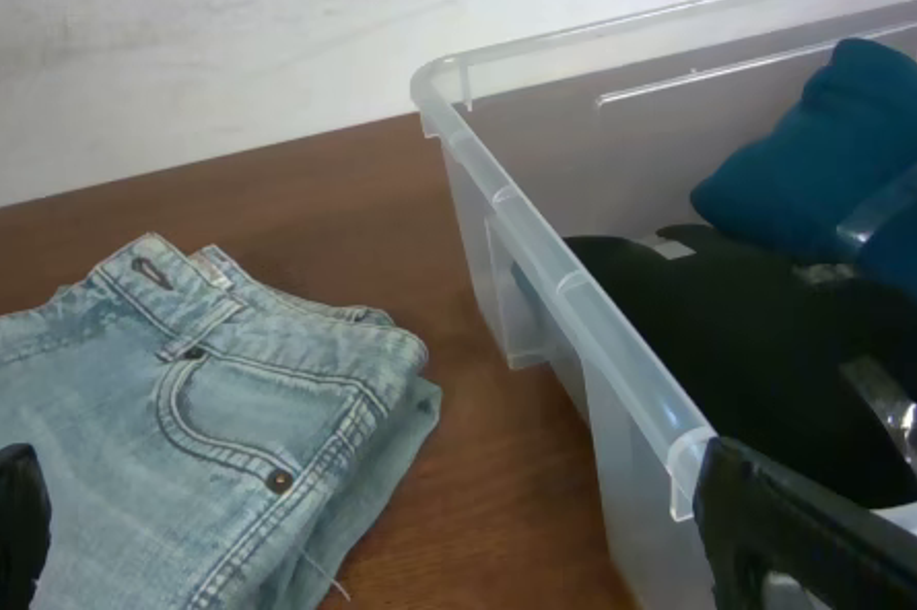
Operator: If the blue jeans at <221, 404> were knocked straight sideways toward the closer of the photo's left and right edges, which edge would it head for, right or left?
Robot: left
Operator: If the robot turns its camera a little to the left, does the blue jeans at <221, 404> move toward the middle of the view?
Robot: yes
